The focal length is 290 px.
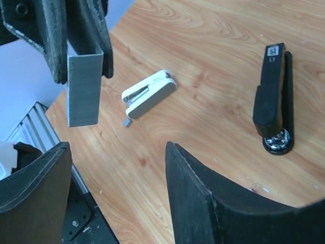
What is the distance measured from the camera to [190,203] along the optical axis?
0.306 ft

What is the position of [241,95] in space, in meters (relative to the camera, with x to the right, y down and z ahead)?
(0.117, -0.039, 0.462)

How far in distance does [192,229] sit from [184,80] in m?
0.455

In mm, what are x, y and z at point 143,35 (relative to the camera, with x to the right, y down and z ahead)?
(-43, -192, 644)

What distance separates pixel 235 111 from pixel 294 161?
108mm

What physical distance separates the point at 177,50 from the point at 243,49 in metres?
0.128

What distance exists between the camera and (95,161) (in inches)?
22.23

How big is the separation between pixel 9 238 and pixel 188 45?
532 millimetres

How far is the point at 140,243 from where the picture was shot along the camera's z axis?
0.446 meters

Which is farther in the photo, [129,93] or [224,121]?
[129,93]

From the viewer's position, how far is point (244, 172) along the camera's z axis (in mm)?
414

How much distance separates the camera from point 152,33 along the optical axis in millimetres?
631

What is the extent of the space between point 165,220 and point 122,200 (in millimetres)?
90

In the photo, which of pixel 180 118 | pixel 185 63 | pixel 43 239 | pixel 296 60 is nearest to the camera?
pixel 43 239

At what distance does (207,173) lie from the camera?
4.05 inches

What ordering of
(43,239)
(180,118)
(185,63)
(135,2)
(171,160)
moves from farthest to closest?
1. (135,2)
2. (185,63)
3. (180,118)
4. (171,160)
5. (43,239)

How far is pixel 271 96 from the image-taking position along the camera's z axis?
368mm

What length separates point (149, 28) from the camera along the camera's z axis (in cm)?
64.1

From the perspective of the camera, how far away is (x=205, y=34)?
0.549 m

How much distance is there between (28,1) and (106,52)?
0.254 feet

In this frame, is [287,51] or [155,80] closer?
[287,51]

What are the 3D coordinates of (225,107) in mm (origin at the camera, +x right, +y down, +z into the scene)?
(94, -22, 469)

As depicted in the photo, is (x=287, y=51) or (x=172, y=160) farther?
(x=287, y=51)
